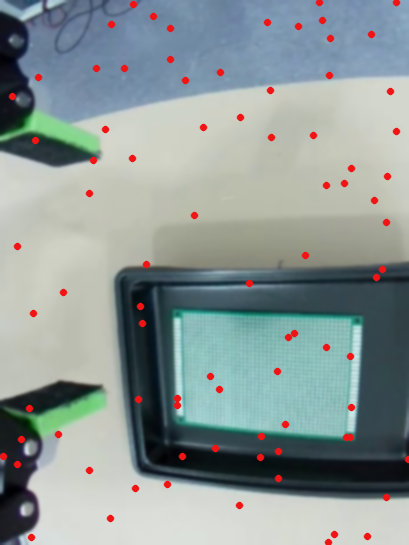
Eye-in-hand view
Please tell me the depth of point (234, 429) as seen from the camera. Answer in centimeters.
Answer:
Approx. 26.0 cm
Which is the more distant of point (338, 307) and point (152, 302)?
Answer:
Point (152, 302)
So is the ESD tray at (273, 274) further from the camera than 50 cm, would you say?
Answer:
No
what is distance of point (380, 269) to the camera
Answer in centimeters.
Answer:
Approx. 19.4 cm
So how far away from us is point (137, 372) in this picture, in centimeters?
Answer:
Approx. 25.8 cm
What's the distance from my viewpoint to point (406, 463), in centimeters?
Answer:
Approx. 21.6 cm
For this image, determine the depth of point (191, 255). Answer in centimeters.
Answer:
Approx. 26.5 cm
